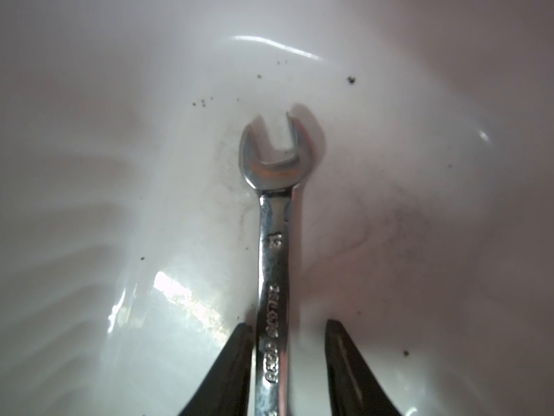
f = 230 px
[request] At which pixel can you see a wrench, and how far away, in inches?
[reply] (276, 231), 3.3in
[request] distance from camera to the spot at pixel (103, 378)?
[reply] 4.0in
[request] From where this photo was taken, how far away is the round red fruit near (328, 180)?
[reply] The camera can't see the round red fruit from here.
